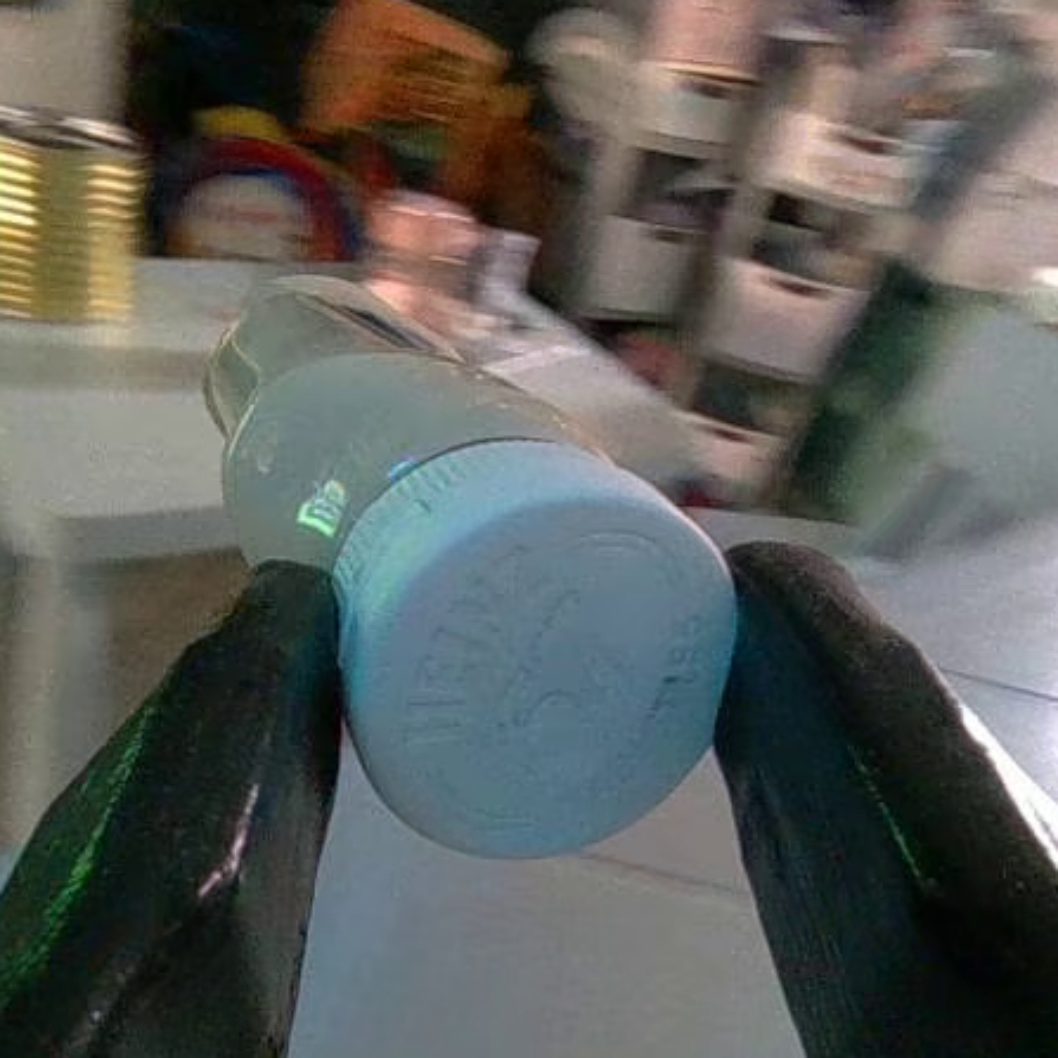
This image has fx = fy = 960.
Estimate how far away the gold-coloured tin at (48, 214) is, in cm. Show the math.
Actual span ≈ 19.5 cm
Edges: (43, 320), (54, 114)
Span in pixels = √((54 - 43)² + (320 - 114)²) = 206 px
Distance = focal length × actual span / span in pixels = 960 × 19.5 / 206 = 90.9 cm
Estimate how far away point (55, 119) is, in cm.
91.9
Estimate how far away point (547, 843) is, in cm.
9.4
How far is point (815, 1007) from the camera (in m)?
0.074
